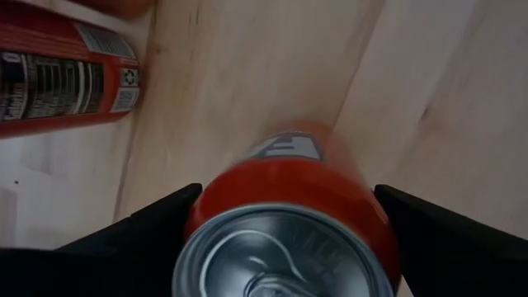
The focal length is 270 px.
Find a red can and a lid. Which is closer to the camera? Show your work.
Red can: pixel (70, 67), depth ≈ 12.9 cm
Lid: pixel (272, 250), depth ≈ 7.1 cm
Comparison: 7.1 < 12.9
Closer: lid
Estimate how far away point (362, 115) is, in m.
0.163
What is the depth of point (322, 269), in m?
0.070
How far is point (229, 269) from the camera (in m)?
0.073
